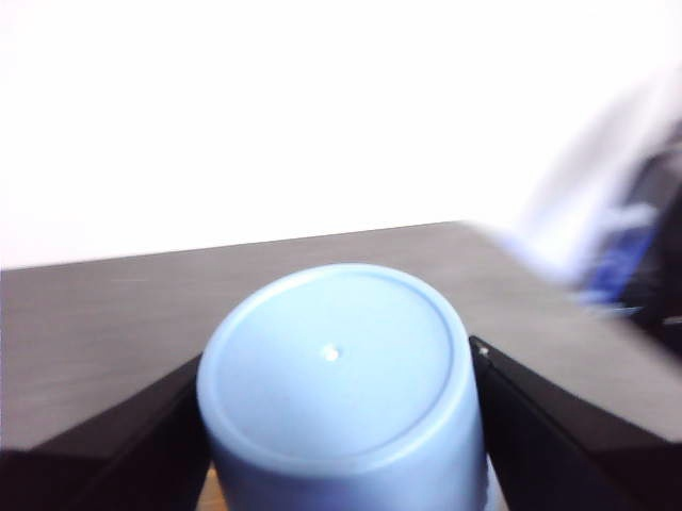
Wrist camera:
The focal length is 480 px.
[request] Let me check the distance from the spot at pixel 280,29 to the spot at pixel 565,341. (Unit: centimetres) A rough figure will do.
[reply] 65 centimetres.
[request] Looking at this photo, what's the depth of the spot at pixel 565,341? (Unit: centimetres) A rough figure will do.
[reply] 81 centimetres.
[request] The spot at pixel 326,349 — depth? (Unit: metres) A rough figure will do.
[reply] 0.10 metres.
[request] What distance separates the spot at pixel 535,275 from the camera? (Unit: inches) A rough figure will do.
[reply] 38 inches.
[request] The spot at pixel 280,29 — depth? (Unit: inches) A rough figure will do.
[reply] 25 inches.
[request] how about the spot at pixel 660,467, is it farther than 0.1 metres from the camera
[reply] No.
